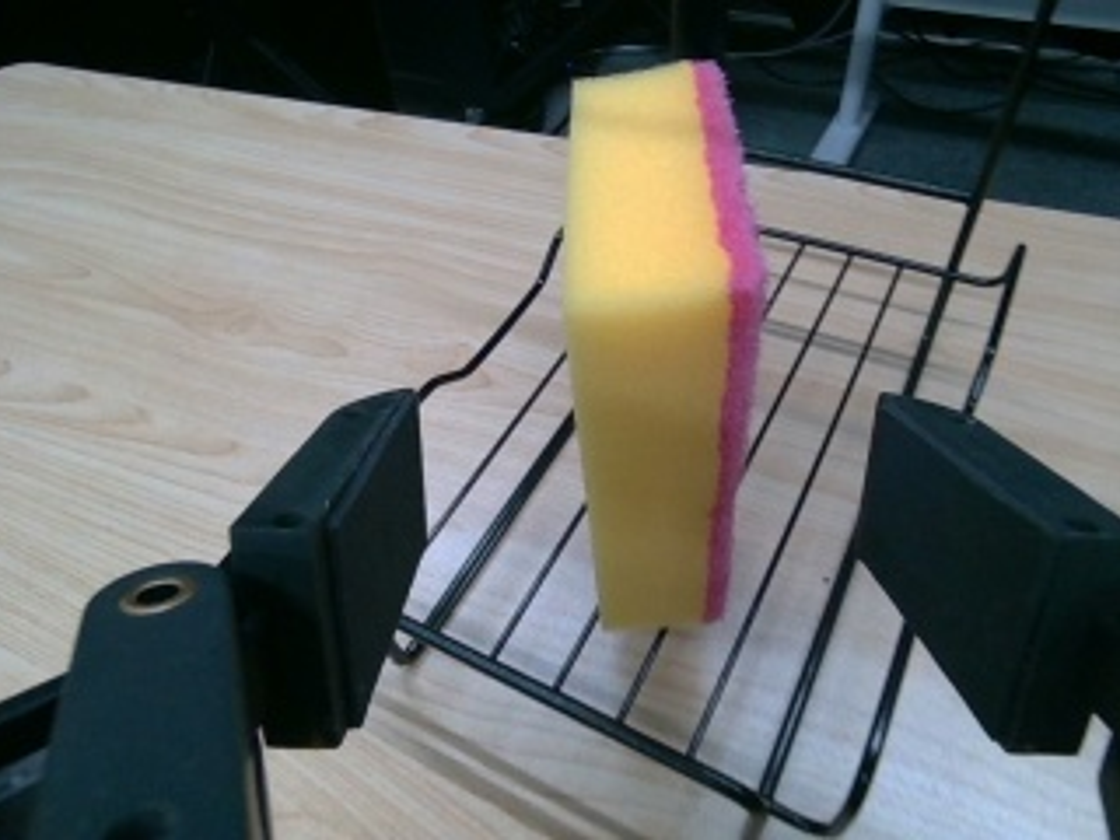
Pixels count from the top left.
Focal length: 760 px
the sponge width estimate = 28 mm
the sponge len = 122 mm
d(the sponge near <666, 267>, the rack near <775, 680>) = 146 mm
